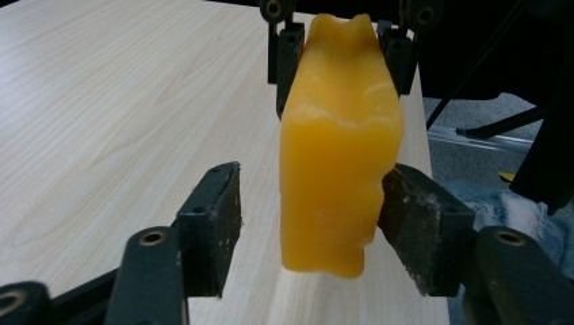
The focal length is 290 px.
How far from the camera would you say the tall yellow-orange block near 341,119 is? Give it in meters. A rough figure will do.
0.07
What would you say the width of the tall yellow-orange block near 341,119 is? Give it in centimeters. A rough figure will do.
3
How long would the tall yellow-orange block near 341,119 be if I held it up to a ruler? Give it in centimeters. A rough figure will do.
9
